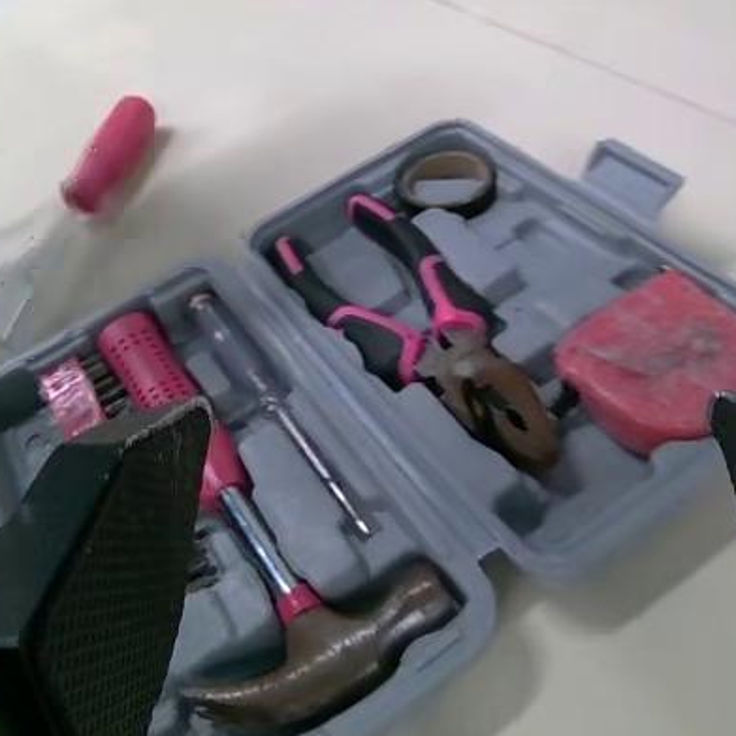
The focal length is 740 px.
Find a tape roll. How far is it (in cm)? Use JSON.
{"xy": [430, 181], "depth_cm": 32.7}
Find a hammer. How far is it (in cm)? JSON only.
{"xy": [343, 656], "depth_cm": 19.0}
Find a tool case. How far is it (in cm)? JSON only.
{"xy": [560, 245], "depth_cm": 28.6}
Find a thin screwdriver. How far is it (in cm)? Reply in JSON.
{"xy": [238, 358], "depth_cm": 27.5}
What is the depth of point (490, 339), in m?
0.257
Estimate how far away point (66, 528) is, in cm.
6.4
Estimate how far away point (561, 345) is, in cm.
24.5
